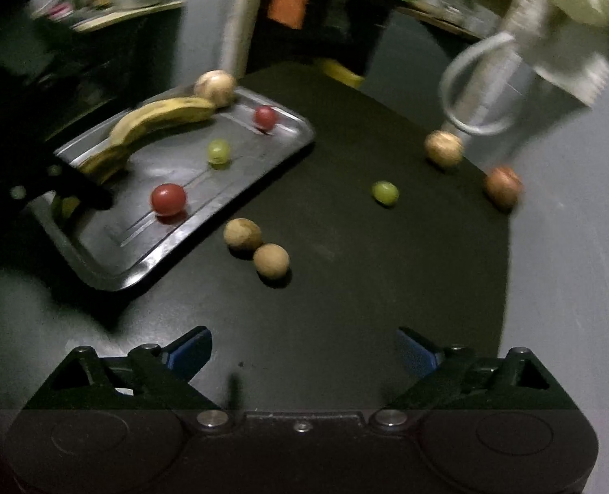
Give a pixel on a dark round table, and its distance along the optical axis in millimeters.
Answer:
(339, 302), 245 millimeters

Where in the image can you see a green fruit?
(218, 152)

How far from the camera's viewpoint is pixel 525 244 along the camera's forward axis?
325 millimetres

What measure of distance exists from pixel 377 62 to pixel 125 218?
1.084 metres

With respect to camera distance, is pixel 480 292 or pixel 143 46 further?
pixel 143 46

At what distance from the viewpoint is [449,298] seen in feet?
0.915

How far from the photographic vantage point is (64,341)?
0.540 ft

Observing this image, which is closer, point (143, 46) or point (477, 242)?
point (477, 242)

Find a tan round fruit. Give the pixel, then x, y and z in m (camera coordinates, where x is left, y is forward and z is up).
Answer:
(215,87), at (0.109, 0.327, 0.197)

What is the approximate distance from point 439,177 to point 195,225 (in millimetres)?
335

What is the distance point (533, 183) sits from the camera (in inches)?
14.66

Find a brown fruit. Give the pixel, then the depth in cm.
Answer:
[502,186], 37.6 cm

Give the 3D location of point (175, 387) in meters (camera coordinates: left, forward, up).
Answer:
(0.033, 0.067, -0.035)

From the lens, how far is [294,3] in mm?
1230

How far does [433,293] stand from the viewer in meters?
0.276

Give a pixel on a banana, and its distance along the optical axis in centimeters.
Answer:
(156, 119), 28.5 centimeters

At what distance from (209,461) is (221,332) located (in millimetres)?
172

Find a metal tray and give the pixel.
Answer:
(257, 168)

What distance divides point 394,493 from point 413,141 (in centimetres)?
48.0

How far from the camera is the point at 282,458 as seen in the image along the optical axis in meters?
0.044

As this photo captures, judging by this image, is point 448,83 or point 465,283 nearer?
point 465,283

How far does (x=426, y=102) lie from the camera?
0.984 m

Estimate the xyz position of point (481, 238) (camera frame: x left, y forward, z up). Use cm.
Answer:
(-22.9, 34.9, 1.3)
